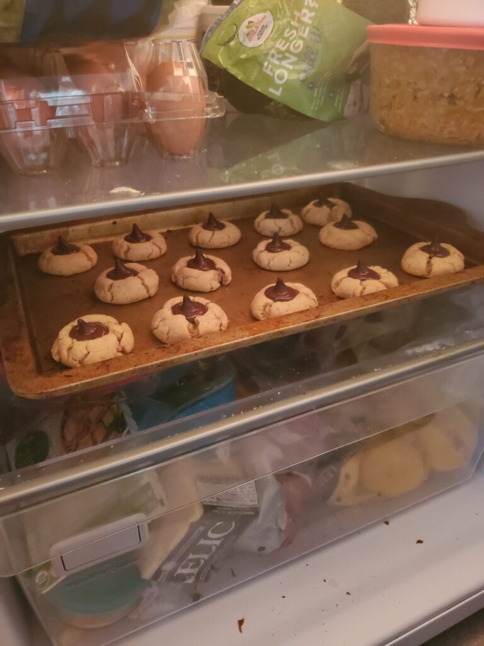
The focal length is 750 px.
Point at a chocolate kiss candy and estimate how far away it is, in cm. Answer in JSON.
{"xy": [87, 330], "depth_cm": 45.7}
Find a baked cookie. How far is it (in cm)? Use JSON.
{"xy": [92, 340], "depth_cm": 45.3}
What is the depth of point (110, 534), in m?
0.412
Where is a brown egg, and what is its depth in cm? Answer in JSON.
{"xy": [176, 108], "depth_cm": 42.7}
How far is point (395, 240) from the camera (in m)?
0.614
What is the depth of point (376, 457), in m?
0.516
